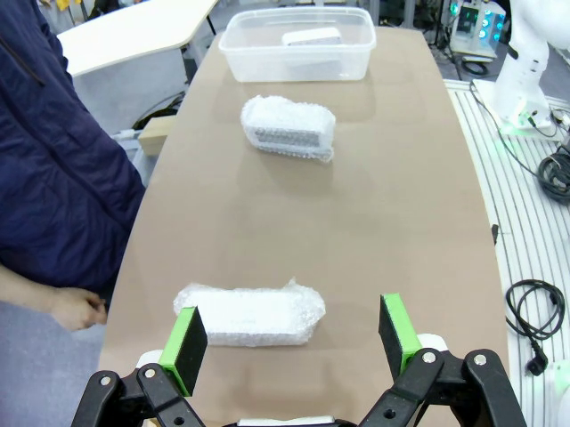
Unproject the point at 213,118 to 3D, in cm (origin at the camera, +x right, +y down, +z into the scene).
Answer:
(-15.3, -20.7, 63.5)

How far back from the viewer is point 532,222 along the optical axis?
0.587 meters

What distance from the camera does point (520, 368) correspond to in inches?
17.37

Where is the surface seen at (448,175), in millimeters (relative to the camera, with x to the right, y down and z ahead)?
(279, -75, 511)

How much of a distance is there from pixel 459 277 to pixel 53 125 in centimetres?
69.3

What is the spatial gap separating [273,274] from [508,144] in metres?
0.707

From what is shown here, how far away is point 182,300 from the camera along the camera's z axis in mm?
363

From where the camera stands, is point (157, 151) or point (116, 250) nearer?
point (116, 250)

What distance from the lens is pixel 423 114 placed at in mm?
589

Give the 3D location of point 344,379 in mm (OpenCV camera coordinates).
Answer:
(72, 204, 372)

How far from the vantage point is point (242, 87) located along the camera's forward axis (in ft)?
2.227

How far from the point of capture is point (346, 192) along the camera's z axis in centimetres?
51.2

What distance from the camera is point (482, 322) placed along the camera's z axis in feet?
1.257

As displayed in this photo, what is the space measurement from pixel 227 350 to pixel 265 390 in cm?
7.5

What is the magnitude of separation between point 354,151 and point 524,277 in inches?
17.19

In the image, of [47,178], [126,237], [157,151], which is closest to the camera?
[47,178]

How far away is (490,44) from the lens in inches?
85.57

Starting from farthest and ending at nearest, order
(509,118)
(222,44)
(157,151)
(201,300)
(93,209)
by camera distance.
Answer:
(157,151), (509,118), (222,44), (93,209), (201,300)

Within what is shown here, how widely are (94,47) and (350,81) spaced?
1028mm

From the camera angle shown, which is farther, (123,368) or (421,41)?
(421,41)

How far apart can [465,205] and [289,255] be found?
11.83 inches

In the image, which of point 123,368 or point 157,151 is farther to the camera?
point 157,151

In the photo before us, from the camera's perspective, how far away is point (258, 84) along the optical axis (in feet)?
2.227
